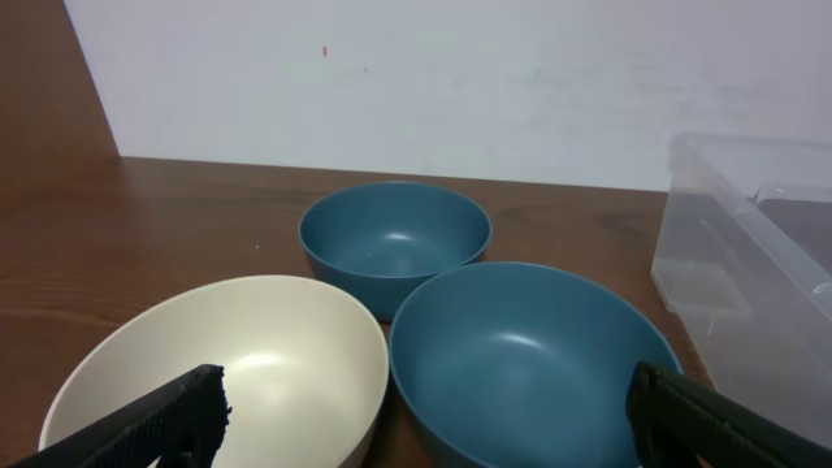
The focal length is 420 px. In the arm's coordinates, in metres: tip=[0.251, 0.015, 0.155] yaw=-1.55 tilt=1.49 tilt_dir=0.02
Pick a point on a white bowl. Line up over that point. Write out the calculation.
White bowl: pixel (278, 326)
Spot straight below the gripper: below the image
Gap right in the image ≈ -0.094 m
Gap up in the image ≈ 0.161 m
Image right, in the arm's axes = (cos(yaw), sin(yaw)) = (cos(-1.55), sin(-1.55)) = (0.021, -1.000)
Image up, in the arm's axes = (-sin(yaw), cos(yaw)) = (1.000, 0.021)
Move = gap right × image right + gap up × image up = -0.094 × (0.021, -1.000) + 0.161 × (1.000, 0.021) = (0.159, 0.097) m
Goal = tip + move = (0.251, 0.015) + (0.159, 0.097) = (0.410, 0.112) m
Distance to move = √(0.159² + 0.097²) = 0.186 m
Already lined up (within 0.02 m)? 0.186 ≥ 0.02, so no
